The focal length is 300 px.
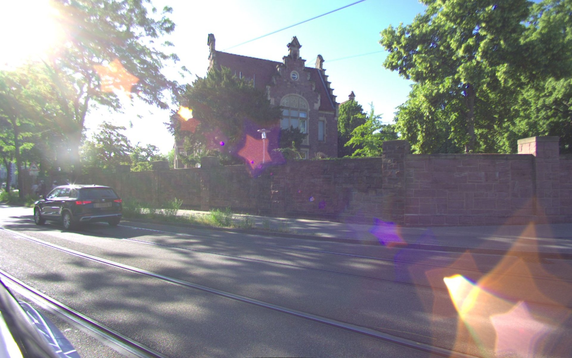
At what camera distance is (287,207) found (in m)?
12.4

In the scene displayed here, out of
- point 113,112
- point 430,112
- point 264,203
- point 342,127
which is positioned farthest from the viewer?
point 342,127

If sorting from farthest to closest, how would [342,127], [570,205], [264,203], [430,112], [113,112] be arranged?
[342,127]
[113,112]
[430,112]
[264,203]
[570,205]

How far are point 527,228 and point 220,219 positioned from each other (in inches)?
375

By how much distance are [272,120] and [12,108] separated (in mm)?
19511

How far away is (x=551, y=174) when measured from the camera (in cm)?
926

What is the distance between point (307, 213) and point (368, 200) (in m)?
2.53

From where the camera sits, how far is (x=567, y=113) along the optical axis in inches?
1028

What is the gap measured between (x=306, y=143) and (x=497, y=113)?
19.4 meters

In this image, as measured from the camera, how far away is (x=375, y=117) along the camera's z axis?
47.3 metres

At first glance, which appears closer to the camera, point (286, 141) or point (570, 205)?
point (570, 205)

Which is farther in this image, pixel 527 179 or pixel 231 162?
pixel 231 162

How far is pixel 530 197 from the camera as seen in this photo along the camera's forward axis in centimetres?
938

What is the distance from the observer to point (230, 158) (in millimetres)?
21504

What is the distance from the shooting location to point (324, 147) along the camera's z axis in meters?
39.7

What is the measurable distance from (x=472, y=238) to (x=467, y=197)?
239 centimetres

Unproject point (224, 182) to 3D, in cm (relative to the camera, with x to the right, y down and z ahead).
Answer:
(-284, 21, 1472)

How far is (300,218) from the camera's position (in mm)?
11882

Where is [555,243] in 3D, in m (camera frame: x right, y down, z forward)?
(6.23, 1.45, 6.76)

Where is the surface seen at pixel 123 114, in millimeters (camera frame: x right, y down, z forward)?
(-11274, -4428, 21197)

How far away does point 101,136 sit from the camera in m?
43.9

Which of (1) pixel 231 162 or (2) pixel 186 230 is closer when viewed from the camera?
(2) pixel 186 230

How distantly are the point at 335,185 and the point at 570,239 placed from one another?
6.43m
